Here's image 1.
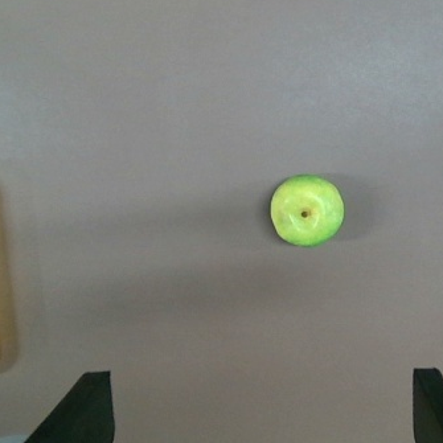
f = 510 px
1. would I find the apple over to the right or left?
right
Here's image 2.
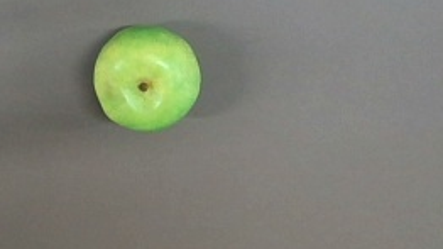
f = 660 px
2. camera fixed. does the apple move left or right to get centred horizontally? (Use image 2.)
right
